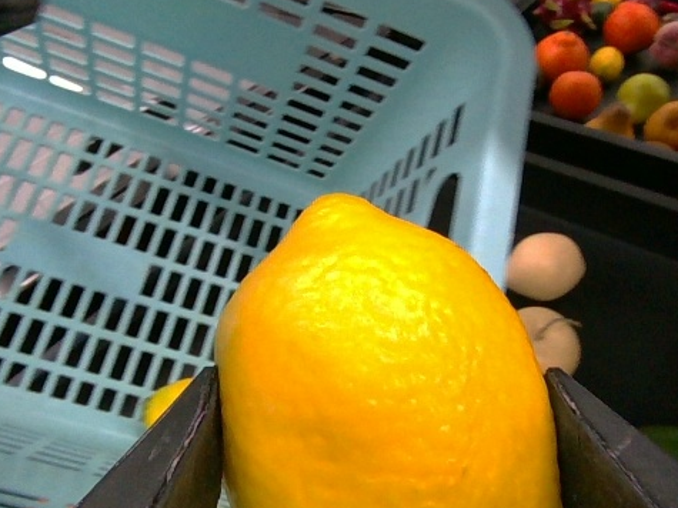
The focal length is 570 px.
front-most of the lemon at <391, 413>, the surface at <70, 320> ... lemon at <391, 413>
front-most of the surface at <387, 415>, the surface at <550, 291> ... surface at <387, 415>
front-most of the surface at <660, 73>, the surface at <360, 267> ... surface at <360, 267>
range to the surface at <169, 350> (millimeters) ... 366
Euclidean the surface at <70, 320>–the lemon at <391, 413> (millimeters) ... 328
the surface at <62, 209> distance from lens (millimeters) ... 372
